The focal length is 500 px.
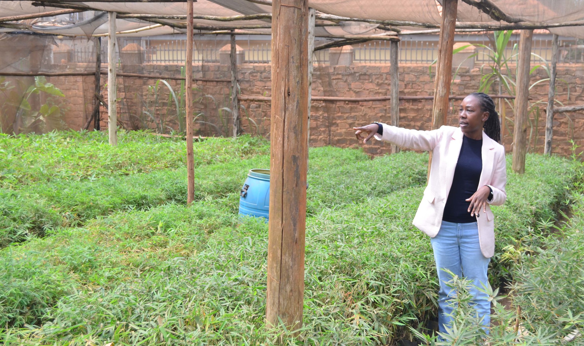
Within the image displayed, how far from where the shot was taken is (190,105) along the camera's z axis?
541 cm

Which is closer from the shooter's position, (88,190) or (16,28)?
(88,190)

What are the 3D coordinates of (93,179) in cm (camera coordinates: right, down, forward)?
(-251, 8, 633)

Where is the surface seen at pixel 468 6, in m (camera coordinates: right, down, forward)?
(2.08, -1.95, 5.93)

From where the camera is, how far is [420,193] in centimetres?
545

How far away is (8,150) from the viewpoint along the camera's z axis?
7.31 m

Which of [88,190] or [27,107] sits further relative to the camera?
[27,107]

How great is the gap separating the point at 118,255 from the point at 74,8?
486cm

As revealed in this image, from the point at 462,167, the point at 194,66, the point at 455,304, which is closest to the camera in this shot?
the point at 455,304

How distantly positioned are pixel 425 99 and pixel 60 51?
25.1 ft

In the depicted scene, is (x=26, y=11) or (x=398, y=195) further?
(x=26, y=11)

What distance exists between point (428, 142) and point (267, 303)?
1.36 metres

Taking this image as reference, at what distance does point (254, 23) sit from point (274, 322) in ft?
24.4

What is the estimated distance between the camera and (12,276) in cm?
285

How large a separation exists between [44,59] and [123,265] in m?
8.28

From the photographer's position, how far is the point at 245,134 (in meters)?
10.9

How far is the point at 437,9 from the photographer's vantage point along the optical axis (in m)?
5.77

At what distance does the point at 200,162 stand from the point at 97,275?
4956mm

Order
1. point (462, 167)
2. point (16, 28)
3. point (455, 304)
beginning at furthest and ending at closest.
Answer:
point (16, 28) → point (462, 167) → point (455, 304)

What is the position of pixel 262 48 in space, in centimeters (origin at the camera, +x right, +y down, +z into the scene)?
(-70, -296, 1193)

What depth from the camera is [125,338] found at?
2.27m

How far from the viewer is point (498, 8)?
17.9 ft

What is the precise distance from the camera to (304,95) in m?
2.15
